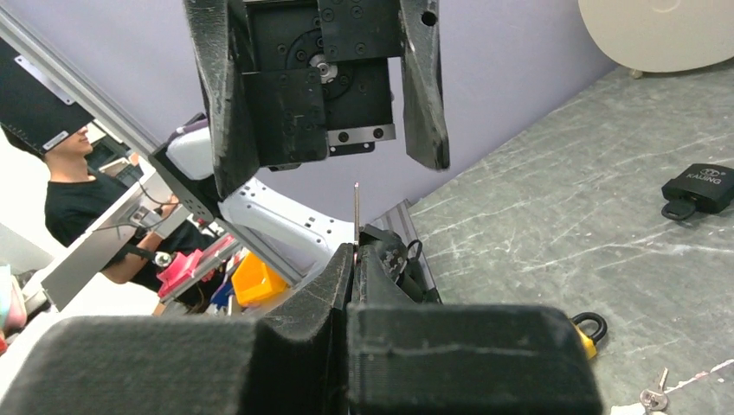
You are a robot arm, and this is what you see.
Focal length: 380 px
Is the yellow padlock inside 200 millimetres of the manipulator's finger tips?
nope

